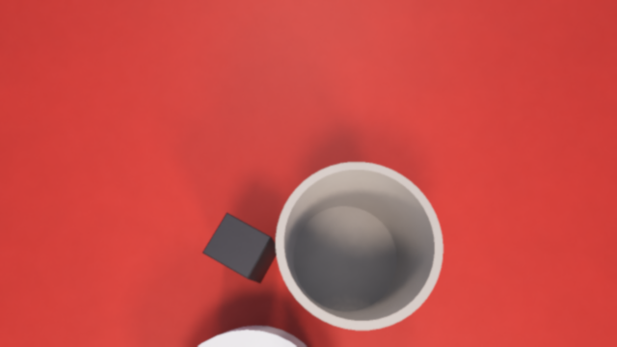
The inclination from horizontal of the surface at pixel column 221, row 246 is 0°.
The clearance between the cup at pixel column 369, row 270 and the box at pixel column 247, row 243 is 0.4 cm.
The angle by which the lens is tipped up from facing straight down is 17°.
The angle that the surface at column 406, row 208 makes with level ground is 89°.
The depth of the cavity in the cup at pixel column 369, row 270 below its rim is 8.7 cm.
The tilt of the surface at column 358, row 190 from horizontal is 89°.
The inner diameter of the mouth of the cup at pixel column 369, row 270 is 8.0 cm.
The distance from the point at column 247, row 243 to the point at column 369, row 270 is 10.5 cm.
